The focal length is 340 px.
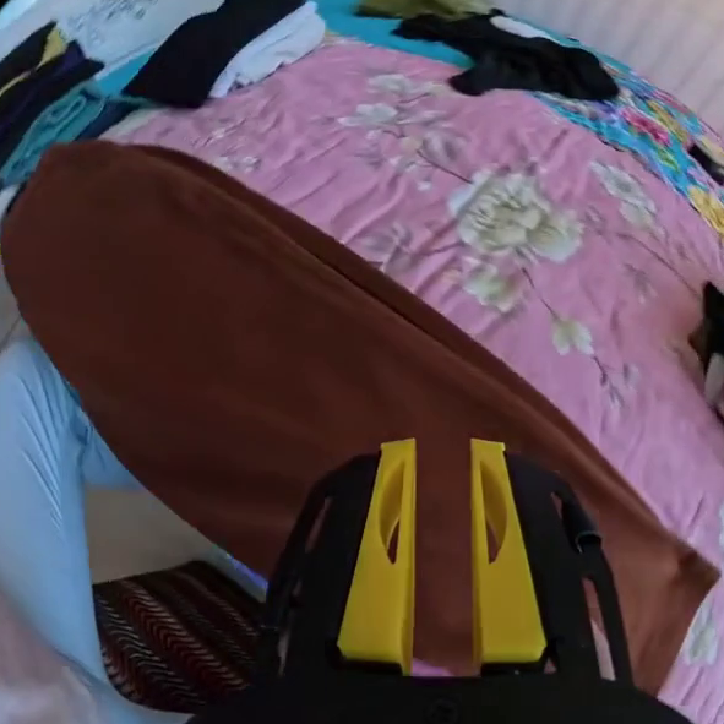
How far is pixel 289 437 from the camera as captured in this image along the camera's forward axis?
329 millimetres

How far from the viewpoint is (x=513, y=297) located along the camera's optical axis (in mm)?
399

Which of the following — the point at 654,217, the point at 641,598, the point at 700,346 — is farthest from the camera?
the point at 654,217

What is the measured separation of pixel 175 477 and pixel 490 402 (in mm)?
335

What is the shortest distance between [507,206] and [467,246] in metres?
0.134

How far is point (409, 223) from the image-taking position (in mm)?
460

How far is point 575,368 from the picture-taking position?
354mm

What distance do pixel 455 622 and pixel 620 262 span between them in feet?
1.850

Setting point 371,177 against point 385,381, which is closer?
point 385,381

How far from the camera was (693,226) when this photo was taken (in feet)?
1.708

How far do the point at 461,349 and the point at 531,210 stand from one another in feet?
1.026

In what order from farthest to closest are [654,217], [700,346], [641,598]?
[654,217] → [700,346] → [641,598]

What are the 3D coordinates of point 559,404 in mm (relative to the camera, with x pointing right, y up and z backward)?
(216, -41, -333)

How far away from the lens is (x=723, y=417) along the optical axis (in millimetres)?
327

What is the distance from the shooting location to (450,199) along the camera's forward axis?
1.619ft

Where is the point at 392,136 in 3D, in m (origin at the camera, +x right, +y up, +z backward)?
(0.033, 0.405, -0.559)

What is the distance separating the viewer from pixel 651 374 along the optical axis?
0.359 m

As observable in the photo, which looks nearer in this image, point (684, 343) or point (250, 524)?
point (250, 524)

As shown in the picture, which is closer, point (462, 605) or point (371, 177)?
point (462, 605)

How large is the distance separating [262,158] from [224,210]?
14.3 centimetres

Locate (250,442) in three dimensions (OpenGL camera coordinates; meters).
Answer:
(-0.112, -0.075, -0.329)

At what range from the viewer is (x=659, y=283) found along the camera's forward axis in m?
0.430

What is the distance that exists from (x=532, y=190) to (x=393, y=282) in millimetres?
336
